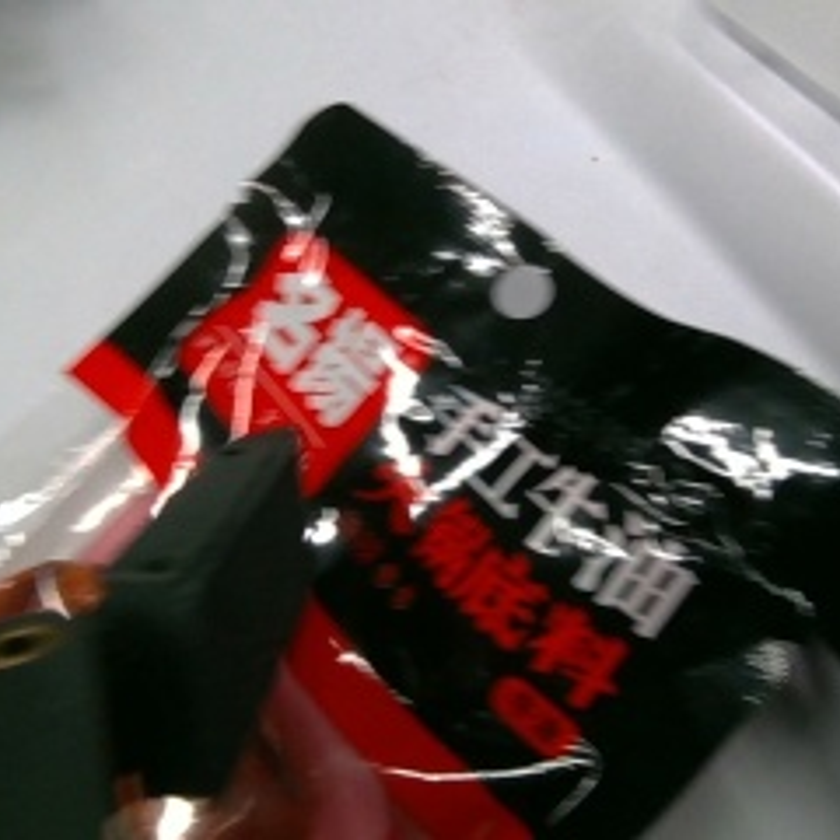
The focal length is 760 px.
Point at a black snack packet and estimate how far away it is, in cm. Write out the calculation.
Position in the image: (603, 498)
Opposite edges: (292, 665), (638, 308)
Apparent size = √((638 − 292)² + (665 − 308)²) = 497 px
Physical size ≈ 6.1 cm
Depth = focal length × physical size ÷ apparent size = 760 × 6.1 ÷ 497 = 9.3 cm
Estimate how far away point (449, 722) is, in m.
0.084
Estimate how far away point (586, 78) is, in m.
0.162
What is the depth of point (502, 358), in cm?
9.7
